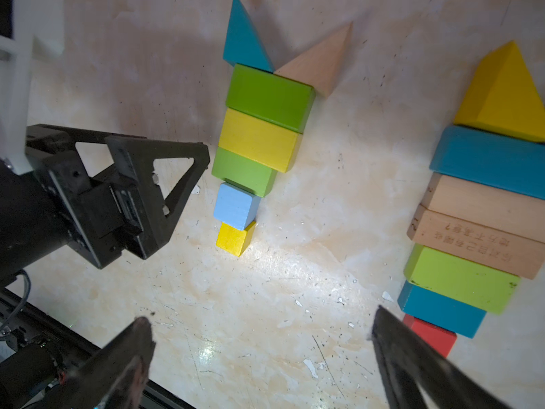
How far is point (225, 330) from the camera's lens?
0.257m

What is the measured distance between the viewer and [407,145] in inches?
7.00

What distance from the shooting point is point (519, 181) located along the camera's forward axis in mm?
153

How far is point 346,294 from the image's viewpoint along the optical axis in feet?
0.701

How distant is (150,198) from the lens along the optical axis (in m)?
0.133

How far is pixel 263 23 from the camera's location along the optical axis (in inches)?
7.22

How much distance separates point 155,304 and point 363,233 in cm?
25.1

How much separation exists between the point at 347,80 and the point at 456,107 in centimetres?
7.8

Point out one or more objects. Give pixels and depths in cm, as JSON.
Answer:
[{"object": "long teal brick", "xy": [510, 166], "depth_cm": 15.3}, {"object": "small yellow cube", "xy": [234, 238], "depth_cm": 20.2}, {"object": "light blue cube", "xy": [235, 205], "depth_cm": 19.0}, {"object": "wide green brick", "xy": [460, 280], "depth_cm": 17.4}, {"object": "bare-wood triangular wedge", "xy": [318, 64], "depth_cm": 15.6}, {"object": "yellow brick", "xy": [259, 139], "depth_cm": 17.6}]

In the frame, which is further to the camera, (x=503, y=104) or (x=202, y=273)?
(x=202, y=273)

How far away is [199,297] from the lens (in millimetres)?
257

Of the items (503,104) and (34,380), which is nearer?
(503,104)

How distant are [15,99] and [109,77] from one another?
0.152m

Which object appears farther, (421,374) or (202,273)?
(202,273)

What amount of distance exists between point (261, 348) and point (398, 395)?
19.2cm

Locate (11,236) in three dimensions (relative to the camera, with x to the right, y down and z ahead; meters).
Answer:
(-0.133, 0.015, 0.111)

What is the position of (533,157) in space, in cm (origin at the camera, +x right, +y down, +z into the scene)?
(16.2, -2.7, 14.9)

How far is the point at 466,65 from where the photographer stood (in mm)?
160
